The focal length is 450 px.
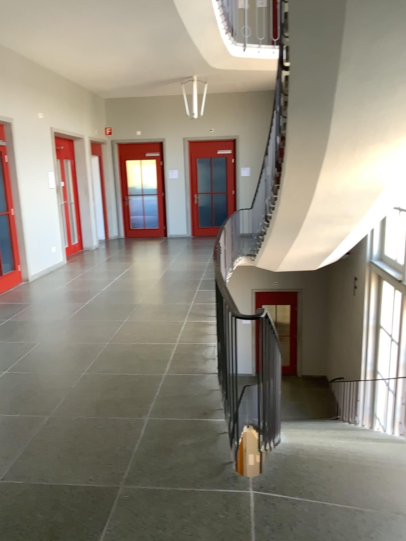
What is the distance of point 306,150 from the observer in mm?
4477

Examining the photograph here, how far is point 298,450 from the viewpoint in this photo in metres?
2.75

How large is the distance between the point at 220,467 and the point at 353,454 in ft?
3.02

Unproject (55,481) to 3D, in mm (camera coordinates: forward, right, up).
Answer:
(2414, -789, -1167)

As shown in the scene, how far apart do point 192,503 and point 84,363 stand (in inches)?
77.5

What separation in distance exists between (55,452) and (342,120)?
347 centimetres

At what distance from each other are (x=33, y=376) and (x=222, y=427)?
1702mm

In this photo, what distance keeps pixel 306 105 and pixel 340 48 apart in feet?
2.35

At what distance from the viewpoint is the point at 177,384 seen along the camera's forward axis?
350 cm

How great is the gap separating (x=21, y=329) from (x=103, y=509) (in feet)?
9.80

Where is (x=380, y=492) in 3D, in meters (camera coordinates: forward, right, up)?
(2.30, 0.91, -1.16)

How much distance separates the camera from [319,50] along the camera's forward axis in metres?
3.30

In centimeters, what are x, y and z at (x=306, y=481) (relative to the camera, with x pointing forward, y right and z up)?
(236, 55, -114)

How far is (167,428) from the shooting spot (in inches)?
114

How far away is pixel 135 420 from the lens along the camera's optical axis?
9.85ft

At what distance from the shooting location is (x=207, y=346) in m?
4.25

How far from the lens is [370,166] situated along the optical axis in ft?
15.4

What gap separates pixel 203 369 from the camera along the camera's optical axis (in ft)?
12.3
